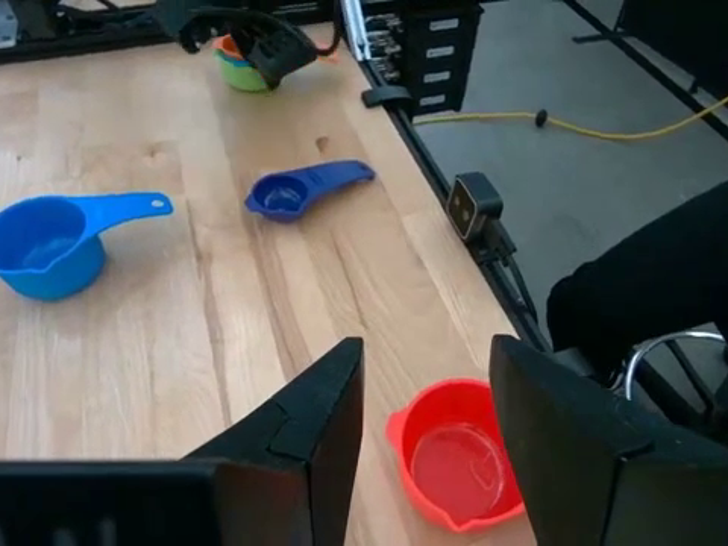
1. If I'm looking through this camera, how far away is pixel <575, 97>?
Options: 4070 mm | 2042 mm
2042 mm
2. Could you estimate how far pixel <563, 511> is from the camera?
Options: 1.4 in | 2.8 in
2.8 in
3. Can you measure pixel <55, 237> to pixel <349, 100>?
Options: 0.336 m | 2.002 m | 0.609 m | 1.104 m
0.336 m
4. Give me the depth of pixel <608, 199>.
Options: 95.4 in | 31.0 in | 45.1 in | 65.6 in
65.6 in
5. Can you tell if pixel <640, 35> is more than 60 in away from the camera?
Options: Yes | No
Yes
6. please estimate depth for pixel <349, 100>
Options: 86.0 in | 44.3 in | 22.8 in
22.8 in
